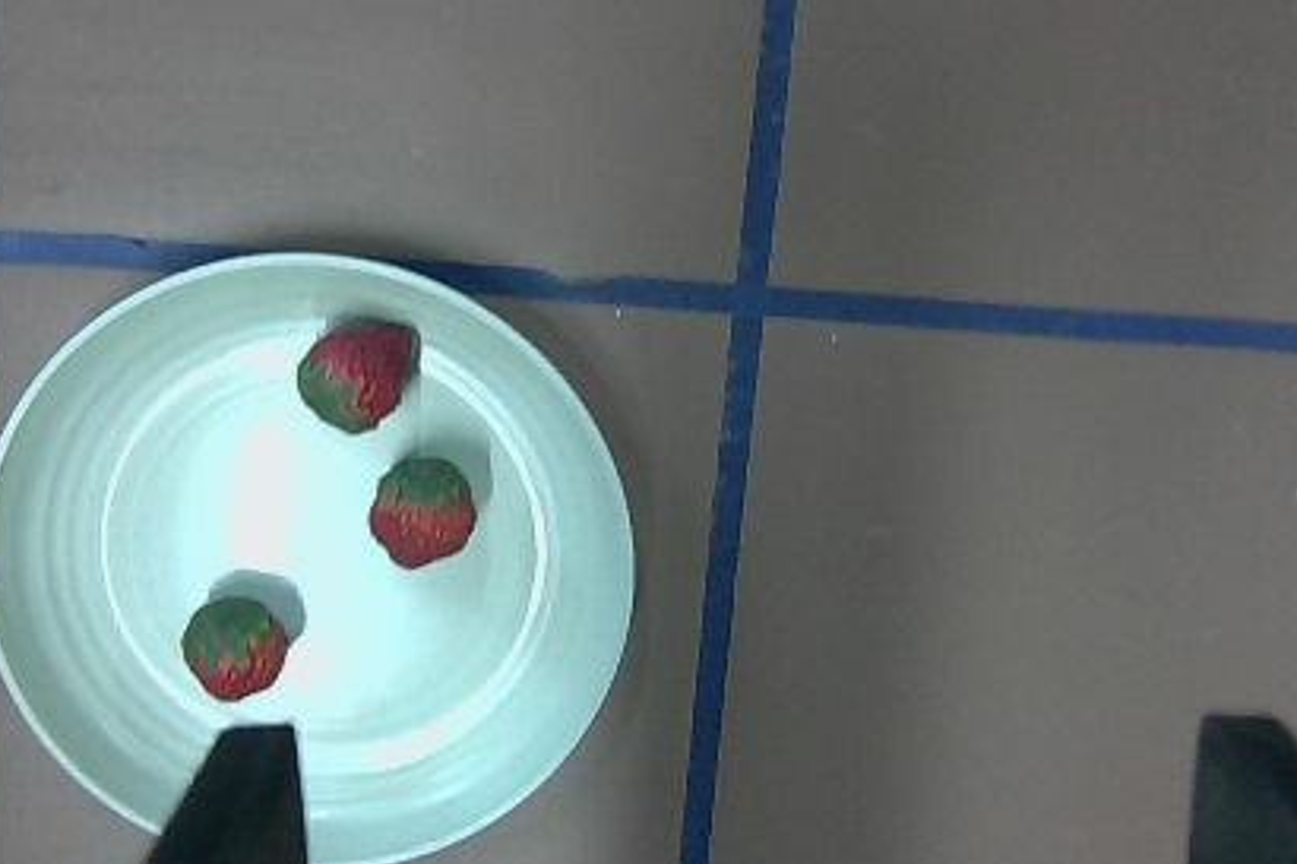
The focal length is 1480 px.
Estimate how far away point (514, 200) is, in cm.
45.5
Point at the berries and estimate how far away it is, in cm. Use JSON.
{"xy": [422, 507], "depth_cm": 43.9}
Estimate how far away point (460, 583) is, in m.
0.472
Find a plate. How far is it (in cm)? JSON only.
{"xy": [109, 533], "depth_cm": 46.1}
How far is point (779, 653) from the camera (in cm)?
48.9
